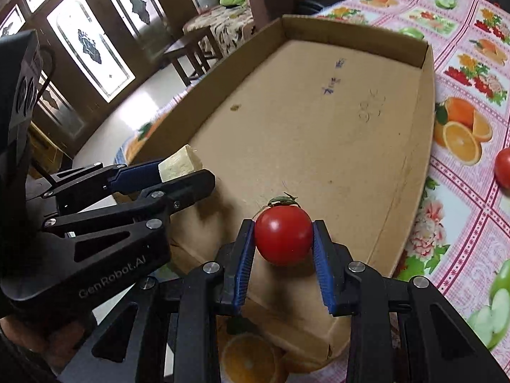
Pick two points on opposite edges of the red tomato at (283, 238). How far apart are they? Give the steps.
Actual span ≈ 3.2 cm
Endpoints: (283, 205), (283, 265)
Apparent span = 265 - 205 = 60 px
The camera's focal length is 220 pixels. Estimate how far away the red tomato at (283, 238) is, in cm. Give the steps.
Depth = focal length × actual span / apparent span = 220 × 3.2 / 60 = 11.7 cm
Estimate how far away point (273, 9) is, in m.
1.083
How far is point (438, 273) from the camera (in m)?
0.109
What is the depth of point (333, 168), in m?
0.161
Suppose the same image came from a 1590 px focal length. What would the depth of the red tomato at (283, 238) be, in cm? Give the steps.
Depth = focal length × actual span / apparent span = 1590 × 3.2 / 60 = 84.8 cm
